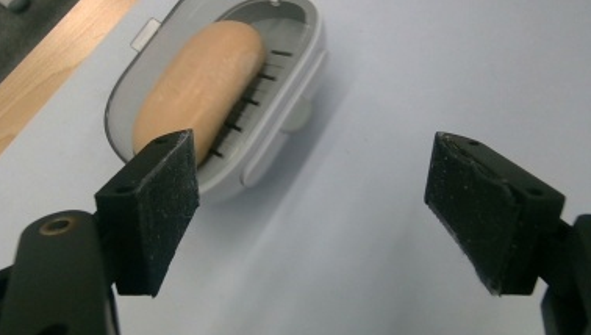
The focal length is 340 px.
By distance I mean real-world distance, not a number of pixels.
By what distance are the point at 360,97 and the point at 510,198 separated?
15.7 centimetres

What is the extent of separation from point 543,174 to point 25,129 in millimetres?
339

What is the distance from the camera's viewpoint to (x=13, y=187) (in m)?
0.22

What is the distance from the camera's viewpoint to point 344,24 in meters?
0.24

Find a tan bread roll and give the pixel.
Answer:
[199, 83]

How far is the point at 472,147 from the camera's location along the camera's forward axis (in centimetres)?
9.5

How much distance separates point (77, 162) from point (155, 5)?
5.03 inches

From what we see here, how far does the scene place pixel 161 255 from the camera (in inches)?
3.29

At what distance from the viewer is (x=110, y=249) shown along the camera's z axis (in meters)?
0.07

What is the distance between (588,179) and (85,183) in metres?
0.31

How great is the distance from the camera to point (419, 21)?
234 mm

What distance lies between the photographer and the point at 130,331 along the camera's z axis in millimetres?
195

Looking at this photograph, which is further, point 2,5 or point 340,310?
point 2,5

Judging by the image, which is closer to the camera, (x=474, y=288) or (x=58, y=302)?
(x=58, y=302)

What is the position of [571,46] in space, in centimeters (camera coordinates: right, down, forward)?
(18.2, -8.0, 22.3)

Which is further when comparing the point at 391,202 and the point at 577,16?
the point at 577,16

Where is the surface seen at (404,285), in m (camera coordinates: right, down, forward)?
(0.061, 0.067, 0.194)

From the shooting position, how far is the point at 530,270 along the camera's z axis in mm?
76

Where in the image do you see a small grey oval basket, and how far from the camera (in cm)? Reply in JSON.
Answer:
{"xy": [283, 127], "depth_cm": 17.1}
